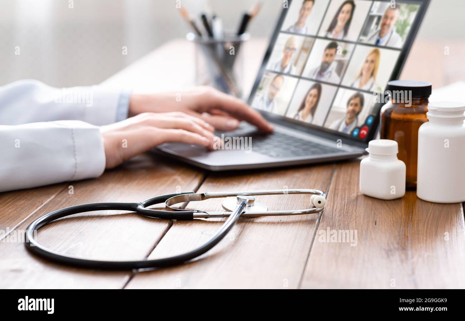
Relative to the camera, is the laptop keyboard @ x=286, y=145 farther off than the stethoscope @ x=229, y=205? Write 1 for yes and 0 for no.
1
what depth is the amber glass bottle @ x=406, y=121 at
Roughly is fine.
0.79 m.
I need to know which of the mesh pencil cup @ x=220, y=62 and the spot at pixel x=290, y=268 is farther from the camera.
The mesh pencil cup @ x=220, y=62.
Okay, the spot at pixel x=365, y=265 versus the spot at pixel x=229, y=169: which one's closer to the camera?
The spot at pixel x=365, y=265.
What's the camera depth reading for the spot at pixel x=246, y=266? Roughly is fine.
0.64 m.
